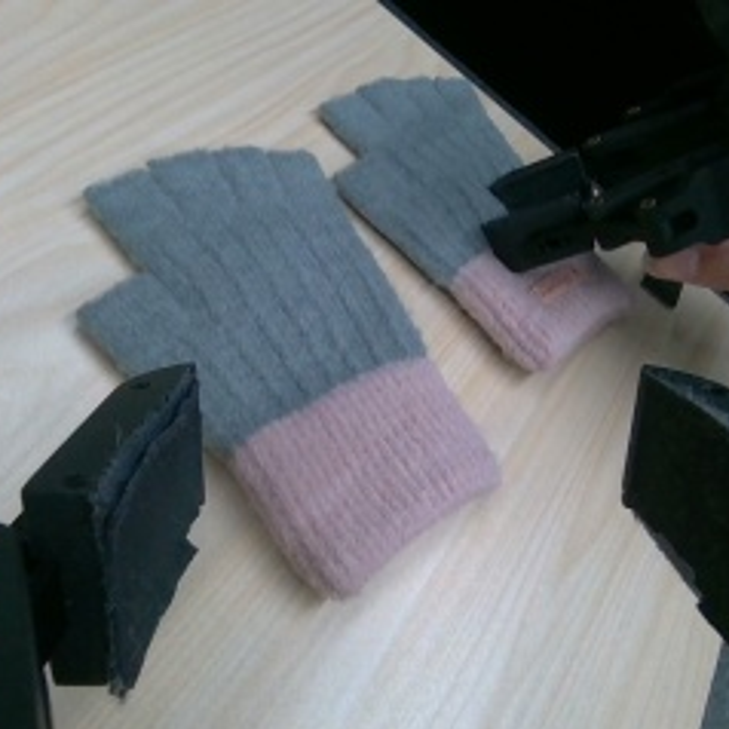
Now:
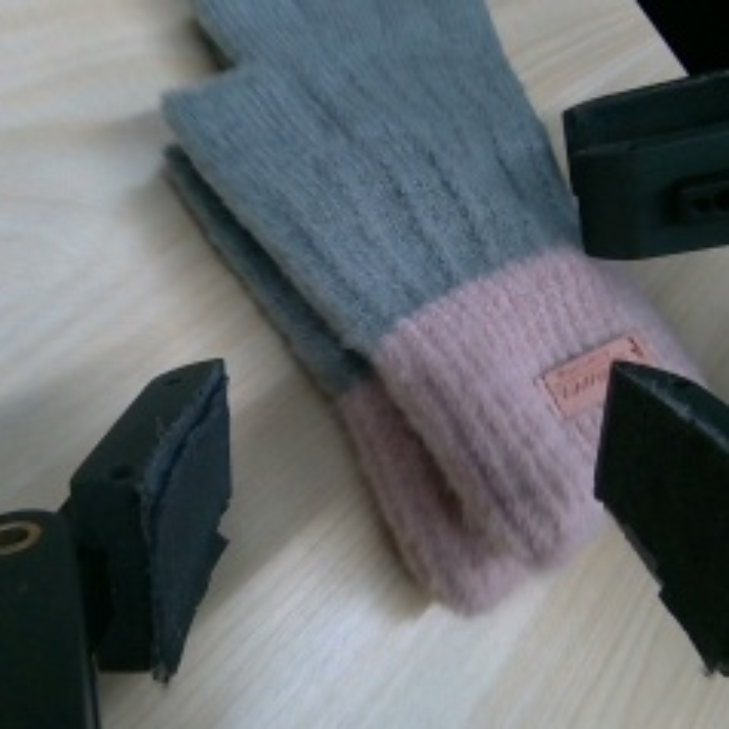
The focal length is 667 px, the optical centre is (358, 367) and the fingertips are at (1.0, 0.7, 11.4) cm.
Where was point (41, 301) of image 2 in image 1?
[4, 444]
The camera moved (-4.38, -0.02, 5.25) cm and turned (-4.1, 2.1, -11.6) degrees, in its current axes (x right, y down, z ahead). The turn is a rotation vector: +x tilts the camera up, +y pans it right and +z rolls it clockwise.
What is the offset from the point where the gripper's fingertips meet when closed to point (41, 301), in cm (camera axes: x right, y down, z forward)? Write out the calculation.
Match in image 1: (4, 444)
Lens distortion: small
Corrected for the turn = (4, 444) rotated by (4.1, -2.1, 11.6) degrees = (-31, 321)
Parallax in x = -31 − 41 = -72 px
Pixels from centre = -31 − 358 = -389 px
Depth = (focal length × move right − pixels from centre × move ahead) ÷ parallax = (667 × (-4.38) − (-389) × 5.25) ÷ (-72) = (-2921.46 − (-2042.25)) ÷ (-72) = -879.21 ÷ (-72) = 12.2 cm
Right of the camera = (x − centre x) × depth ÷ focal length = (41 − 358) × 12.2 ÷ 667 = -5.8 cm
Down from the camera = (y − centre y) × depth ÷ focal length = (301 − 367) × 12.2 ÷ 667 = -1.2 cm
Offset = (right, down, depth) − fingertips = (-5.8, -1.2, 12.2) − (1.0, 0.7, 11.4) = (-6.8, -1.9, 0.8) cm
If I closed now, would that point be between the fingertips? no
